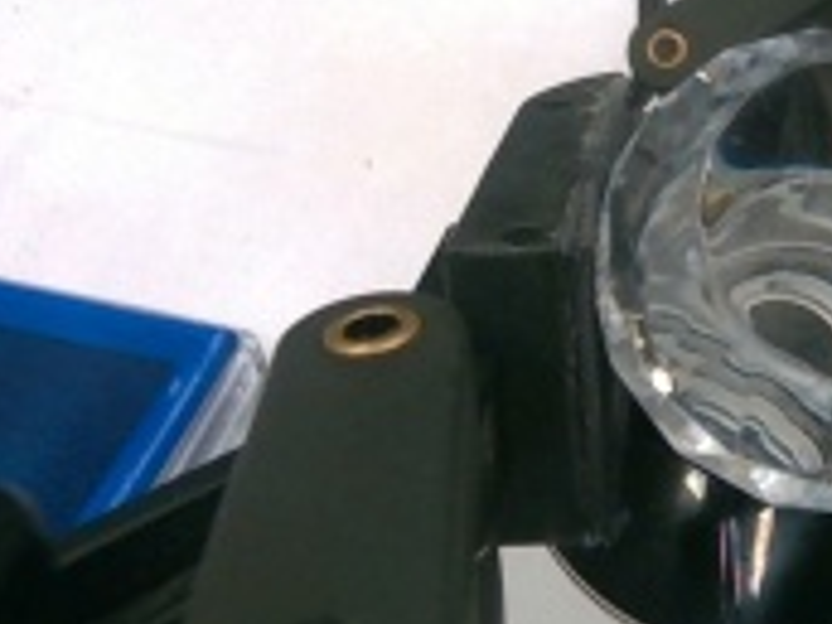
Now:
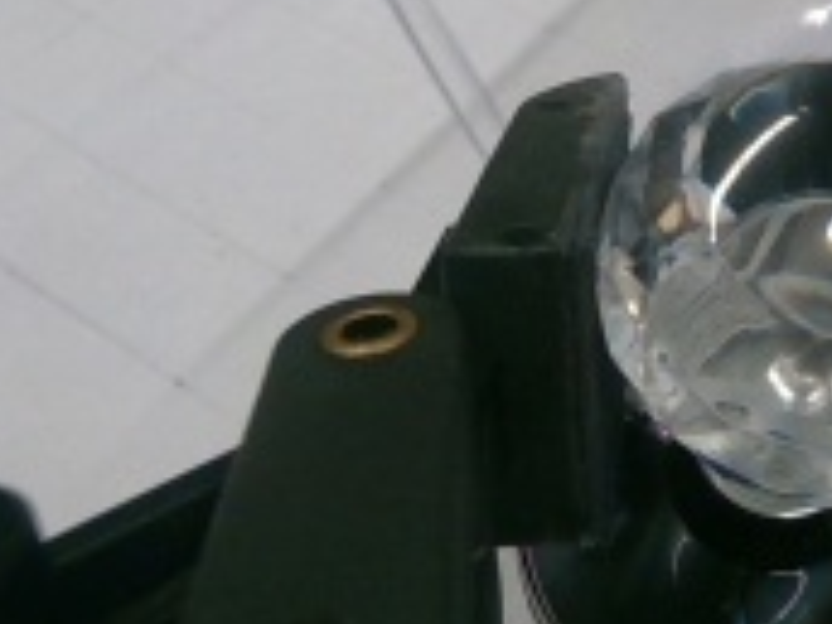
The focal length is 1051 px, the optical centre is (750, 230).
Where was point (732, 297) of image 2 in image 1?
moved
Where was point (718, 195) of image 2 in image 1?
moved
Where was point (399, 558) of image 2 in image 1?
on the gripper
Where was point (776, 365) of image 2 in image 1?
moved
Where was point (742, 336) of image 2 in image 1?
moved
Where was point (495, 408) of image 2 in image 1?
on the gripper
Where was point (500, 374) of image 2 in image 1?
on the gripper
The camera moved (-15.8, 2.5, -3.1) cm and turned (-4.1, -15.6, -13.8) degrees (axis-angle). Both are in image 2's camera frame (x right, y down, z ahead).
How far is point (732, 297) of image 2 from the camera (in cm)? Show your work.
Match in image 1: it moved, so can't triangulate
Estimated depth ≈ 8.9 cm
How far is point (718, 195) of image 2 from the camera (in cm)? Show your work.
Match in image 1: it moved, so can't triangulate
Estimated depth ≈ 9.6 cm
